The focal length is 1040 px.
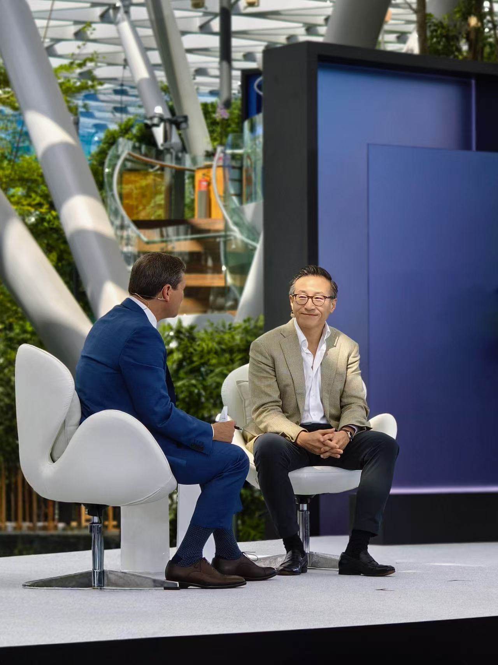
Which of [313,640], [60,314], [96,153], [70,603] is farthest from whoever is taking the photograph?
[96,153]

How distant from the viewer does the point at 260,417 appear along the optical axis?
4.31m

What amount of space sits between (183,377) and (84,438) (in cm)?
404

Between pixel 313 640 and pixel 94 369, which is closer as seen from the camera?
pixel 313 640

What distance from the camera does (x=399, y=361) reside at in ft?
19.3

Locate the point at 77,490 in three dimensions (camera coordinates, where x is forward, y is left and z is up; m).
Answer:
(3.54, 0.58, -0.53)

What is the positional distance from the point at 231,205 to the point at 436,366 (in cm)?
622

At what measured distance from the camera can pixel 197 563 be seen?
371 cm

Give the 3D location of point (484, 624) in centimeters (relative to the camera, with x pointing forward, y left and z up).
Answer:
(295, -66, -82)

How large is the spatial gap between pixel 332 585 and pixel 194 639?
1.33 m

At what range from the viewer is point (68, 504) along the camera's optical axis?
537 inches

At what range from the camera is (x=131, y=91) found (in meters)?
30.4

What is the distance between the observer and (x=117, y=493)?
354 centimetres

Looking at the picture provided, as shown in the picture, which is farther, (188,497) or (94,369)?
(188,497)

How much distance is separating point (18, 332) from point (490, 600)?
49.1 ft

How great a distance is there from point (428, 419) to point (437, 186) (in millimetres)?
1342

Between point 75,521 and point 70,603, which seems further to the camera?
point 75,521

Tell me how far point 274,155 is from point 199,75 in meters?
26.1

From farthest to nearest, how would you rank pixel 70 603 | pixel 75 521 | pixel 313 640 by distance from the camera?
pixel 75 521 > pixel 70 603 > pixel 313 640

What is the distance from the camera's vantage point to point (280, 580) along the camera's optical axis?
3986 millimetres

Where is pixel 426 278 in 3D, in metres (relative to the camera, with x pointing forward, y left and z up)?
(5.97, -1.02, 0.31)

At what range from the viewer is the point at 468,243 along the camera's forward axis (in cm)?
607

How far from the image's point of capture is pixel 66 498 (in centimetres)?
359
